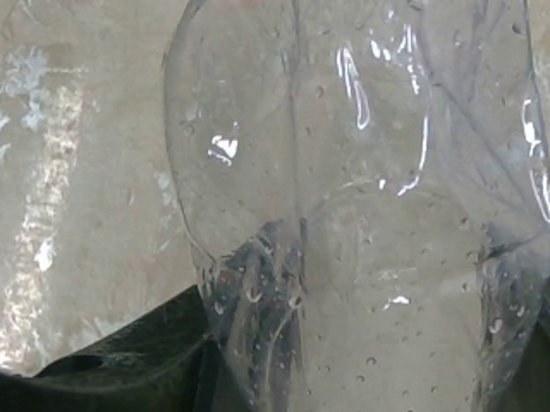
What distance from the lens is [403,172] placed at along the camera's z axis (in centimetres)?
7.3

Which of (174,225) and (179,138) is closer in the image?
(179,138)

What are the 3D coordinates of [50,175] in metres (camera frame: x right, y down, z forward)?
(-0.079, -0.011, 0.258)

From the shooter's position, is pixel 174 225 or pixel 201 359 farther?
pixel 174 225

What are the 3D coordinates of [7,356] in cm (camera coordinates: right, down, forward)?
(-9.2, 5.2, 26.0)

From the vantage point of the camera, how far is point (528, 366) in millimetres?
95

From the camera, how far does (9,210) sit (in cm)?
25.8

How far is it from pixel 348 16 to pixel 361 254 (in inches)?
1.02

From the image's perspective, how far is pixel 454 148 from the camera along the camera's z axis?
74mm

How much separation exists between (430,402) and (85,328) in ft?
0.665

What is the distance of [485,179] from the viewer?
7.6 centimetres

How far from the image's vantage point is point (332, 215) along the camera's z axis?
74 millimetres

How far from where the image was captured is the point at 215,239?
0.268 feet

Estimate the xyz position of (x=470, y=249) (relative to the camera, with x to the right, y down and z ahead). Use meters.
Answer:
(0.022, 0.005, 0.075)

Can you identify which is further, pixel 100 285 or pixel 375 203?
pixel 100 285

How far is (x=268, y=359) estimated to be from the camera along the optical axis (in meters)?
0.081

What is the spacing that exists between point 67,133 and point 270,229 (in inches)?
7.80

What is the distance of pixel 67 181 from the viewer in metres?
0.259
